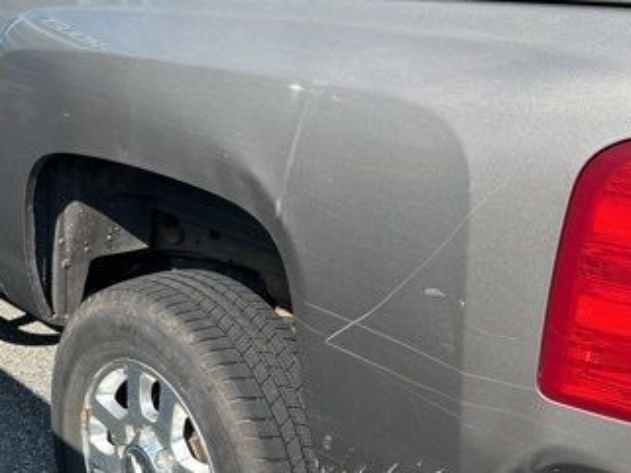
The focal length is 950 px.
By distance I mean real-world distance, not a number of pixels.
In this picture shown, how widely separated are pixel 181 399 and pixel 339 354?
43 cm

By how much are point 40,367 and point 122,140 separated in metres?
1.86

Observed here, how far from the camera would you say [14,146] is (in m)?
2.38

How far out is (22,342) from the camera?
3.84 metres

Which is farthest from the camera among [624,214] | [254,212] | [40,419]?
[40,419]

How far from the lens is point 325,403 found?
185cm

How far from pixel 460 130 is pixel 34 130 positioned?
1198 millimetres

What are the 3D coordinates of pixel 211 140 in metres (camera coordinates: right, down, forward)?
(-0.21, -0.19, 1.87)

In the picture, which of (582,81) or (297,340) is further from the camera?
(297,340)

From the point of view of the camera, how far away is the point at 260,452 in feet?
6.27

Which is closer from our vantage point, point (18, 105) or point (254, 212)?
point (254, 212)

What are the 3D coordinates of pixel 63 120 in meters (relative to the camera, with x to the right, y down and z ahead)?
(-0.60, -0.28, 2.21)

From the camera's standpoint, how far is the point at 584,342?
151 centimetres

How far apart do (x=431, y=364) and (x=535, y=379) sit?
178mm

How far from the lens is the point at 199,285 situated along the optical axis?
7.08 feet

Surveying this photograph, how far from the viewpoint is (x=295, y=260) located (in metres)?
1.79

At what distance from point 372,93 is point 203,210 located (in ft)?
2.28

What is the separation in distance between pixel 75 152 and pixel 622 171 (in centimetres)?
127

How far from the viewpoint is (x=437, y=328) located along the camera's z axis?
1.63 metres

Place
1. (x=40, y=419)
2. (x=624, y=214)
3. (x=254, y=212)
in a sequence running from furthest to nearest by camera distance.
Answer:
(x=40, y=419) → (x=254, y=212) → (x=624, y=214)

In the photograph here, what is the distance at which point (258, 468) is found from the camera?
191cm

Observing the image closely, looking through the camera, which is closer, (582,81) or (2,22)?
(582,81)

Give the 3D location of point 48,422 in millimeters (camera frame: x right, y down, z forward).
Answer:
(-933, 654, 3270)
